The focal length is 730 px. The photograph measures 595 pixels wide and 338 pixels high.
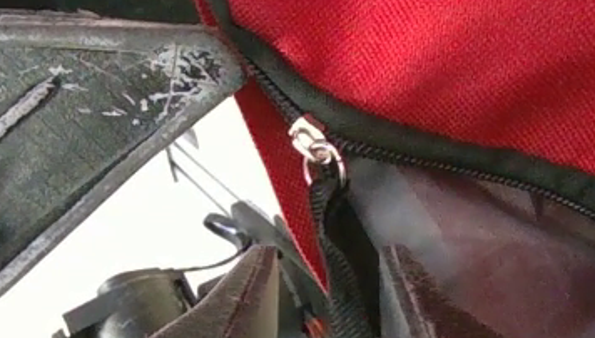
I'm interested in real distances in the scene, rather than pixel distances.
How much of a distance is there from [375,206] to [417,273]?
0.147 feet

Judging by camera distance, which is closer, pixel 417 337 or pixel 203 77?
pixel 417 337

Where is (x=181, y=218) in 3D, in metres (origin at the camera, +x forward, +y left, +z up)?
(0.774, 0.122, -0.052)

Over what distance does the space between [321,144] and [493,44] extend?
43 mm

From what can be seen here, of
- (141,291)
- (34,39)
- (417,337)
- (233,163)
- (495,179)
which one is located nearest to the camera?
(417,337)

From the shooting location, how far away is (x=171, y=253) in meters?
0.778

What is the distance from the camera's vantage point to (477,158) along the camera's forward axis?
0.156 m

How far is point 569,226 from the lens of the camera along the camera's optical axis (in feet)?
0.508

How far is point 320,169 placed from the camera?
164mm

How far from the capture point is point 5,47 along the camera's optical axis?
5.47 inches

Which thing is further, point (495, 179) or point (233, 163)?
point (233, 163)

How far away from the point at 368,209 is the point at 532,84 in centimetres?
4.6

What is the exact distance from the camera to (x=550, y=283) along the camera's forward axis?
0.154m

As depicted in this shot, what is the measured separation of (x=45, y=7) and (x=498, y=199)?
126 millimetres

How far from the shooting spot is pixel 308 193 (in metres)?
0.166

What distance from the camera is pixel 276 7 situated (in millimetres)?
159

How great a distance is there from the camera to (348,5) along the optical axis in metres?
0.158

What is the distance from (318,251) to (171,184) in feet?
2.000

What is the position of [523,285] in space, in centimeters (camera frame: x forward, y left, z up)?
(15.6, -4.9, -2.5)

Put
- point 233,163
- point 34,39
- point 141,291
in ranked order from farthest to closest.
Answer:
1. point 233,163
2. point 141,291
3. point 34,39

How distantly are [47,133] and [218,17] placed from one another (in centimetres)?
4.5

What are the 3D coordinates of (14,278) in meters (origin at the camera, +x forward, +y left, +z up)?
(0.151, 0.058, -0.023)

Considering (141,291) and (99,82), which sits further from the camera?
(141,291)
